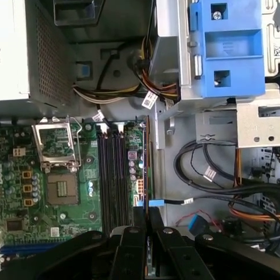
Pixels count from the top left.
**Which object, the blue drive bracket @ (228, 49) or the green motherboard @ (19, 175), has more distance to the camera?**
green motherboard

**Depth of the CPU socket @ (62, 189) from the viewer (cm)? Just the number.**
30.0

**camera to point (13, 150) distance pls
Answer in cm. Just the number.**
28.7

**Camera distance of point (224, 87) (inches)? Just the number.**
5.9

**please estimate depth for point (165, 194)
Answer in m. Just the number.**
0.321

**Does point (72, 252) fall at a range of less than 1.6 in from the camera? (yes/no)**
no

